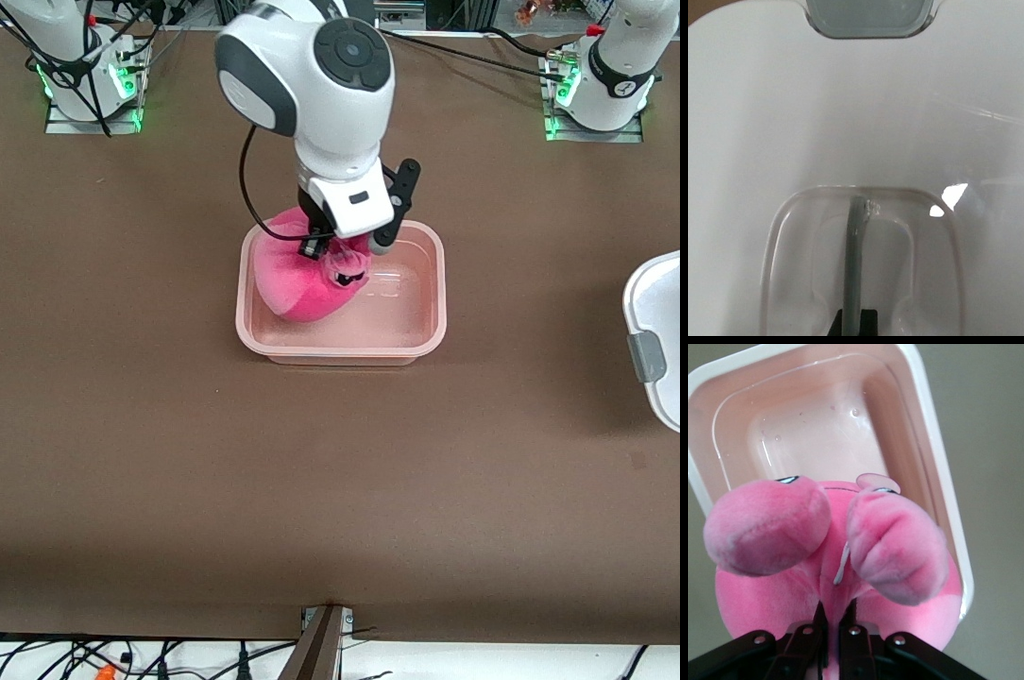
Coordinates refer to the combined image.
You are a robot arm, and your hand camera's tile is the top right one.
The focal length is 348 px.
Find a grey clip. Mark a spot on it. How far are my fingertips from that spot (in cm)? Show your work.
Where the fingertips would meet: at (854, 330), depth ≈ 16.4 cm
Grey clip: at (870, 8), depth ≈ 16.3 cm
Forward = object depth - fingertip depth = 16.3 - 16.4 = -0.1 cm
Right of the fingertips ≈ 0.7 cm
Down from the fingertips ≈ -15.3 cm
Total distance = sqrt(forward^2 + right^2 + down^2) = sqrt((-0.1)^2 + 0.7^2 + (-15.3)^2) = 15.3 cm
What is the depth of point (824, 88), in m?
0.168
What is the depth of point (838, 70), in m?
0.167
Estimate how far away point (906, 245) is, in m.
0.168
